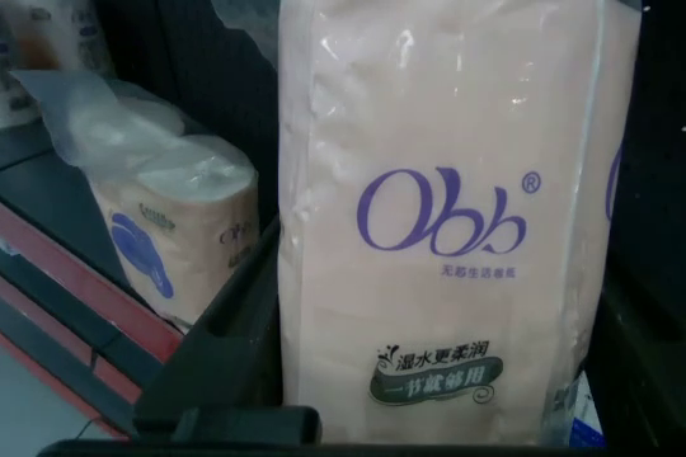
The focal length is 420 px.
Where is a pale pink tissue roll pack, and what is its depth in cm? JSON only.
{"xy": [454, 97], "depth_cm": 6.5}
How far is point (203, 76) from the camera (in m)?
0.636
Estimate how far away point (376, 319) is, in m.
0.075
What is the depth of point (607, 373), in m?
0.087
